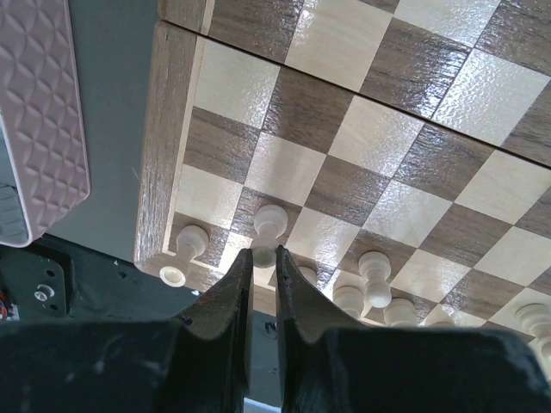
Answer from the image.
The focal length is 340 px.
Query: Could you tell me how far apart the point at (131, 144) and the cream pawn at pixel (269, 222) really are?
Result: 4 inches.
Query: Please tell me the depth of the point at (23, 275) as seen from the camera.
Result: 10 inches.
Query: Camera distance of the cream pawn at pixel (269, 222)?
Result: 7 inches.
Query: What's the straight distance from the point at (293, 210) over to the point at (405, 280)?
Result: 3 inches.
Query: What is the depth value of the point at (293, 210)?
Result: 7 inches.
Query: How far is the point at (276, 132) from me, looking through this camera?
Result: 6 inches.
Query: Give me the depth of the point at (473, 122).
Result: 5 inches.
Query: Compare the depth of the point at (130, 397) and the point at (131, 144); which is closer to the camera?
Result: The point at (130, 397).
